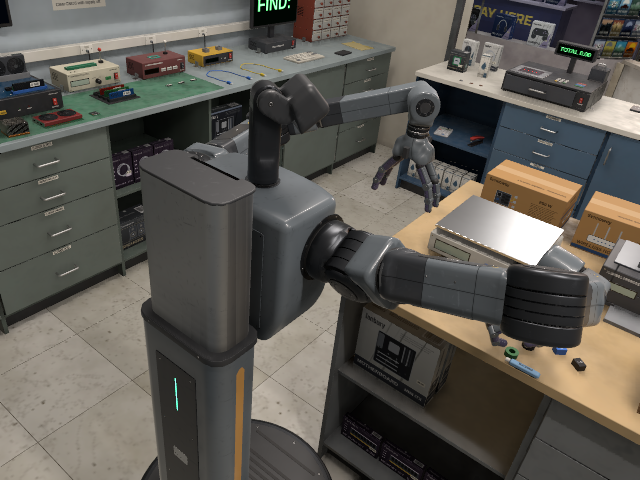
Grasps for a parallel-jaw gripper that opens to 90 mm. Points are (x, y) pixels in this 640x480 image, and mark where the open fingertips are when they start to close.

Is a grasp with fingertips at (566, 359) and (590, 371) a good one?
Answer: Yes

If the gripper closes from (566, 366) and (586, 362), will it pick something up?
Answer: Yes

